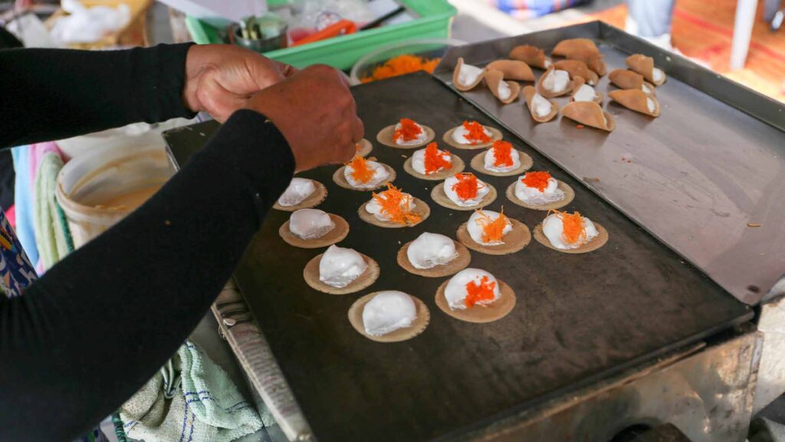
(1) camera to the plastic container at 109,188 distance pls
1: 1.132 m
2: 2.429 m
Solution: 1
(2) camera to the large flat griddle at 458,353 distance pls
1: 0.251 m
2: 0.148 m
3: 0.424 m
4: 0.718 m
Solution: 4
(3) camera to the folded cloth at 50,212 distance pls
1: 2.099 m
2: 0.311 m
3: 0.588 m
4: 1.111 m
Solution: 4
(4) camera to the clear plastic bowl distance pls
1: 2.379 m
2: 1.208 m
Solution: 2
